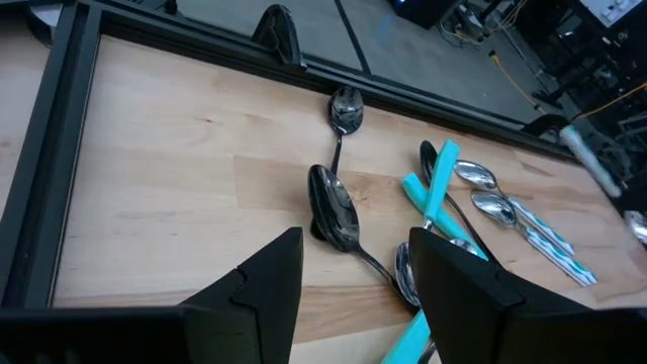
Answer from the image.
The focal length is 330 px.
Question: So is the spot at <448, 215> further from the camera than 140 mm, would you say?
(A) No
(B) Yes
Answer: (B) Yes

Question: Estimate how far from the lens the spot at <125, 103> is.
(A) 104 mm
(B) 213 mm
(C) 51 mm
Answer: (B) 213 mm

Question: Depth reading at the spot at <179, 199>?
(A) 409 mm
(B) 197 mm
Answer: (B) 197 mm

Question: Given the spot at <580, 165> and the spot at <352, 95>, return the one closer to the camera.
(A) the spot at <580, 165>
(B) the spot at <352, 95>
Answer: (B) the spot at <352, 95>

